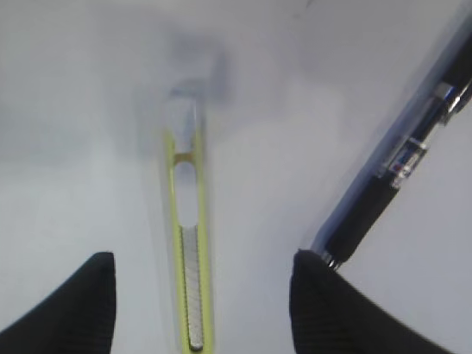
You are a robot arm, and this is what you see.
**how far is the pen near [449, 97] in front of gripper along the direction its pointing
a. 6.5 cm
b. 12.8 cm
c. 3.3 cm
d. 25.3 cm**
a

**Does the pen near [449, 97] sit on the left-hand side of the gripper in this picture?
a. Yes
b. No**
b

